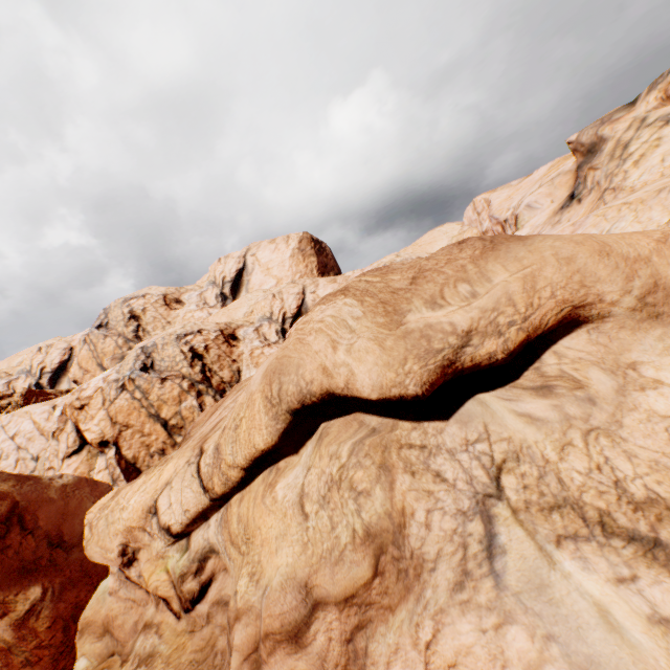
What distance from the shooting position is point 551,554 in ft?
16.8

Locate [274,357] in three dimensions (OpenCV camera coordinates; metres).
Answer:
(-1.73, 0.65, 9.62)

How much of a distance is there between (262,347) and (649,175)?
39161mm

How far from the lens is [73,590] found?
1639 centimetres

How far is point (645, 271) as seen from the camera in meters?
6.82

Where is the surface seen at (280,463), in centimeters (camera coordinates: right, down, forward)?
(-153, 357, 932)

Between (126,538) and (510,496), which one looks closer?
(510,496)

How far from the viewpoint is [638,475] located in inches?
217

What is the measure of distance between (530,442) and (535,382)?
128 centimetres

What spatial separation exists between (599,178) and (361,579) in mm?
28881

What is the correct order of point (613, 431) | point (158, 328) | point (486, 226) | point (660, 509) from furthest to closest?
point (158, 328) → point (486, 226) → point (613, 431) → point (660, 509)

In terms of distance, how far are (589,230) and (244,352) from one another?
37472 millimetres

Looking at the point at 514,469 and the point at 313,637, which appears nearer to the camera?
the point at 514,469

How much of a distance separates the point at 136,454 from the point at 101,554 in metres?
29.7

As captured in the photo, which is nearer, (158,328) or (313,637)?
(313,637)

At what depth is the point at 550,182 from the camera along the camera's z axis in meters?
32.8

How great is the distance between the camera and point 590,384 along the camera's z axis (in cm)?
648

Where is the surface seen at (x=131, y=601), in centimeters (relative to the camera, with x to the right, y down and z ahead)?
(-731, 957, 1203)

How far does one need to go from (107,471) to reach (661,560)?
44.0m

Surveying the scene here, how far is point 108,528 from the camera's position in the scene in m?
11.8

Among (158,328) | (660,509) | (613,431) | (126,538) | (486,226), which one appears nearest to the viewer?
(660,509)

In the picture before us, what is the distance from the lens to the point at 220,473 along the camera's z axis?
9.77 m

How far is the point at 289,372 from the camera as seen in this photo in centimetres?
877
